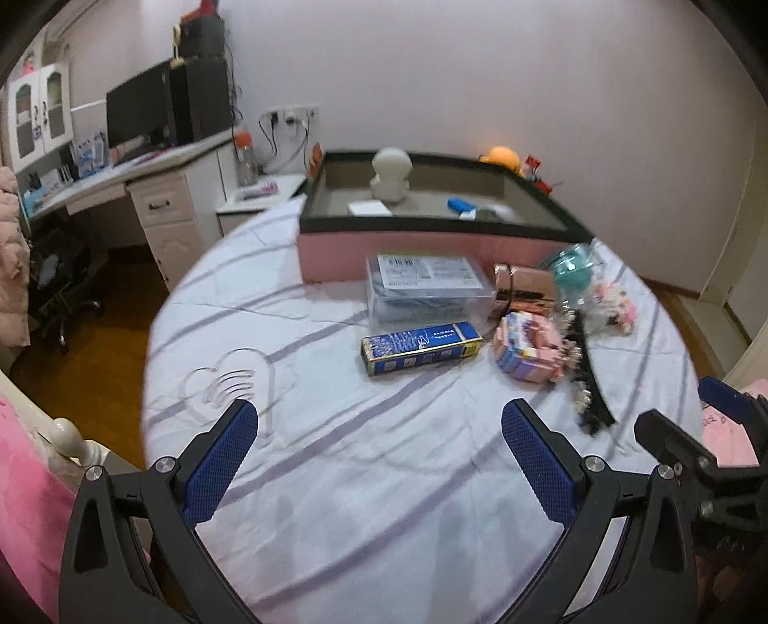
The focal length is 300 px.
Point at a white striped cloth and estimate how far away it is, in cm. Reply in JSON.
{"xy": [384, 479], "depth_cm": 13.1}
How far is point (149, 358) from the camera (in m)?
0.179
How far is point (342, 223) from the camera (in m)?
0.212
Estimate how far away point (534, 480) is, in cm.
7.5
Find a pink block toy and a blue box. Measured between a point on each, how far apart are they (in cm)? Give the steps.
Pink block toy: at (528, 347), depth ≈ 17.3 cm
Blue box: at (421, 346), depth ≈ 18.0 cm
Offset in the image plane ≈ 7.1 cm
Depth offset = 18.0 − 17.3 = 0.7 cm
Distance = √(offset in the image plane² + depth offset²) = √(7.1² + 0.7²) = 7.1 cm
